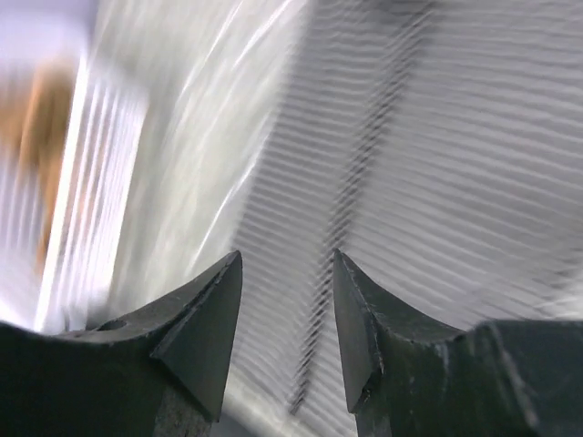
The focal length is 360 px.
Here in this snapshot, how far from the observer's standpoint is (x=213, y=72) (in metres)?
0.408

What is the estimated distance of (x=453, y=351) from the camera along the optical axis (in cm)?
4.0

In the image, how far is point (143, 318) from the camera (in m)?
0.080

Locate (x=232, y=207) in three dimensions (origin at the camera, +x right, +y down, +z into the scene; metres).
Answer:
(-0.071, -0.011, 0.389)

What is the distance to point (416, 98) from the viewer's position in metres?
0.290

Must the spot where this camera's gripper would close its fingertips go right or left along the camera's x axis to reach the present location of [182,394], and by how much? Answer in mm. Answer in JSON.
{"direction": "left", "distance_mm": 20}

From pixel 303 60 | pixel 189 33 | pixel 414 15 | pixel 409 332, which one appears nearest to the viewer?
pixel 409 332

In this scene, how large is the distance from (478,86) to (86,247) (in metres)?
0.502

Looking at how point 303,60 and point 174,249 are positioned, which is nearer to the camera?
point 303,60

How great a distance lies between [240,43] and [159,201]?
0.213 metres

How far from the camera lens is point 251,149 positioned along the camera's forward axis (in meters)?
0.377

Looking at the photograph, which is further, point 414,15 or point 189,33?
point 189,33

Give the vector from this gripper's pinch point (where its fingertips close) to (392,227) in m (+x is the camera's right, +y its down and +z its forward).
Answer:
(0.083, -0.010, 0.148)

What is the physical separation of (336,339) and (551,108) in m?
0.244

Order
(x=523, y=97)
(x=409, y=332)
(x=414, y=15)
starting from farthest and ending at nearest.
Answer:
(x=414, y=15) → (x=523, y=97) → (x=409, y=332)

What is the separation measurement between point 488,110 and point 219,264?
23.7 centimetres

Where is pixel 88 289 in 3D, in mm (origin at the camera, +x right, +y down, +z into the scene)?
(-298, 104, 504)

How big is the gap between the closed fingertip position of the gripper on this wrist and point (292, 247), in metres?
0.199

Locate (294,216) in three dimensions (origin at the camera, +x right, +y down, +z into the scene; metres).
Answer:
(-0.004, -0.001, 0.347)

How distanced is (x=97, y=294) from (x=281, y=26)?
434mm

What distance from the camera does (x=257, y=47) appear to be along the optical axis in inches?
14.80

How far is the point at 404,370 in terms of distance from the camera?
49 mm

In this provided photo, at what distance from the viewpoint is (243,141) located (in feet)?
1.254

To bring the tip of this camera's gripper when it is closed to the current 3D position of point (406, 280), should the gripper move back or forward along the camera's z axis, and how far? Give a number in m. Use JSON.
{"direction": "forward", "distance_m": 0.141}

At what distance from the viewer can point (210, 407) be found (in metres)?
0.098

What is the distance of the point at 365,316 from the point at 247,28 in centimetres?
38.3
